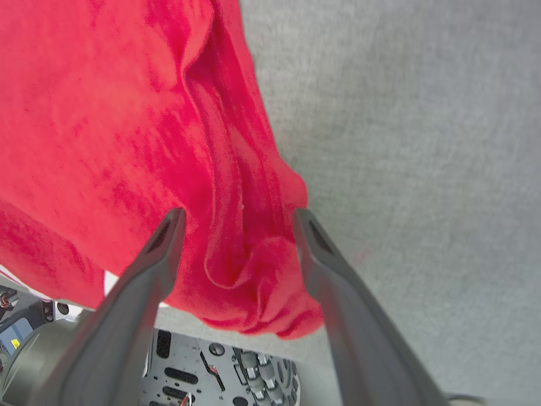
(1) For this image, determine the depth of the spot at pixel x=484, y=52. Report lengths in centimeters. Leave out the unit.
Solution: 11.7
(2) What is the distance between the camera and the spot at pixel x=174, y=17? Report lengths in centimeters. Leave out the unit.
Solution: 11.1
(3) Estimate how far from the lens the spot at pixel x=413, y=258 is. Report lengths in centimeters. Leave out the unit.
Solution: 14.5
